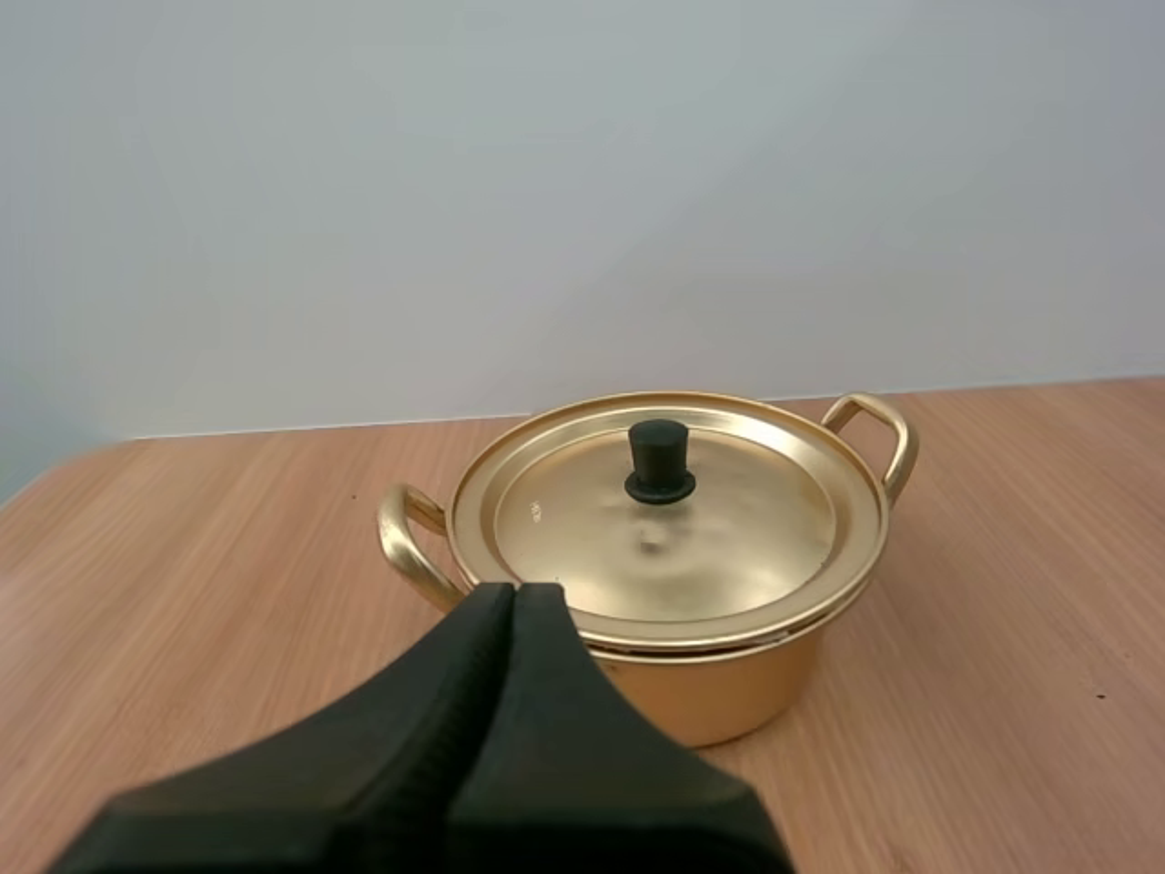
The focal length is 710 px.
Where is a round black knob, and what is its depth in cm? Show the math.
Position in the image: (661, 481)
Edges: (659, 419), (659, 503)
Apparent size = 503 - 419 = 84 px
Physical size ~ 3.2 cm
Distance = focal length * physical size / apparent size = 710 * 3.2 / 84 = 27.0 cm
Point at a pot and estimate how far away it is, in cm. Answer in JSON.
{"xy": [710, 528], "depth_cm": 25.5}
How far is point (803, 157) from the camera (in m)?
0.43
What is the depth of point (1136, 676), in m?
0.28
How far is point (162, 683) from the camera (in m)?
0.30
